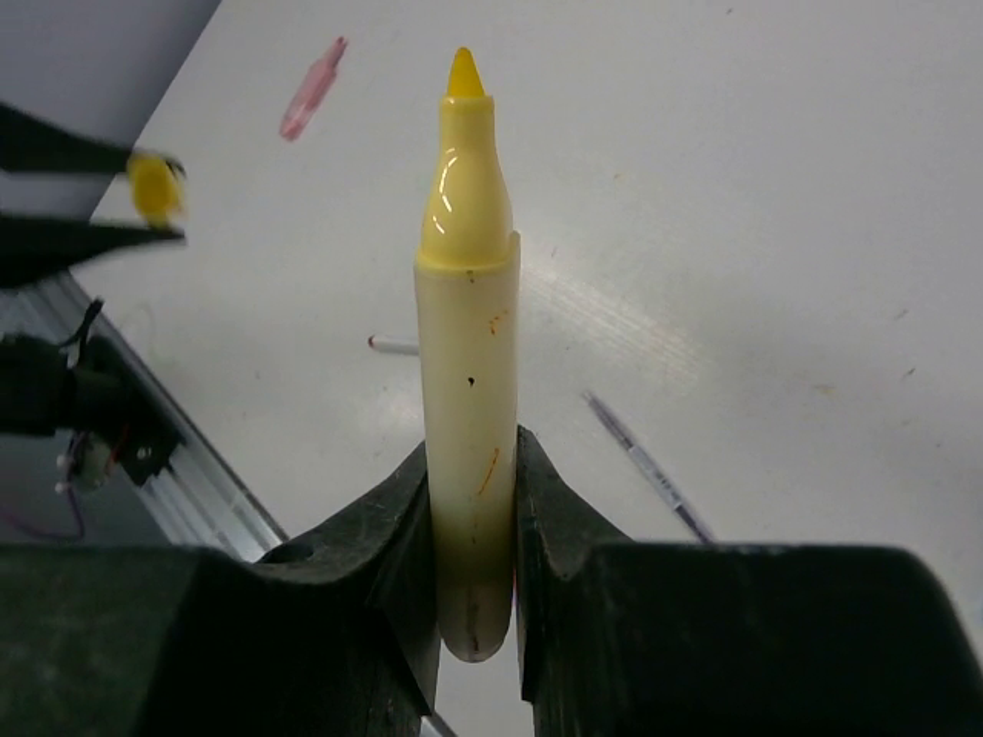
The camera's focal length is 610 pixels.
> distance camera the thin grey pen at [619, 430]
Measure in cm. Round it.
Its depth is about 42 cm.
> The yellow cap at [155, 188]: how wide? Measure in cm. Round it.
Probably around 2 cm.
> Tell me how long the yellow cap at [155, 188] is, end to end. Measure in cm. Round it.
Estimated 3 cm.
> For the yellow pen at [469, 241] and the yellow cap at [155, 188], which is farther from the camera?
The yellow cap.
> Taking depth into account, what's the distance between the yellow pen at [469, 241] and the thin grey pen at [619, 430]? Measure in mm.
I get 356 mm.
